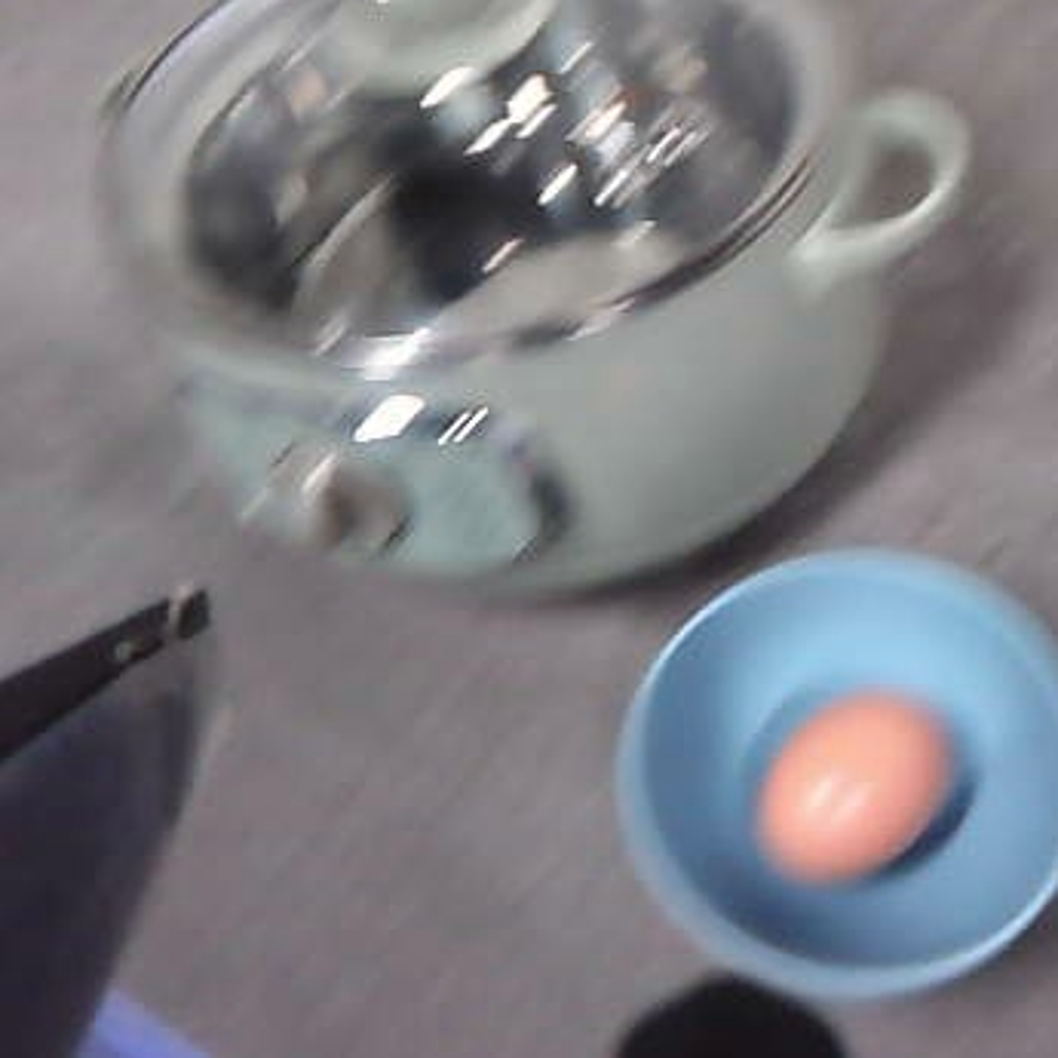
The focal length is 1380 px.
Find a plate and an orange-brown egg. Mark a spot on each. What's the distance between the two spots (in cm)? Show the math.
Plate: pixel (716, 841), depth ~ 38.3 cm
Orange-brown egg: pixel (854, 789), depth ~ 37.2 cm
Difference in the image plane ~ 4.1 cm
Depth difference = 38.3 - 37.2 = 1.1 cm
Distance = sqrt(difference in the image plane**2 + depth difference**2) = sqrt(4.1**2 + 1.1**2) = 4.2 cm
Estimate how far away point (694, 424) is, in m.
0.404
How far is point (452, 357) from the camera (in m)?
0.365
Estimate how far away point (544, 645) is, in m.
0.460
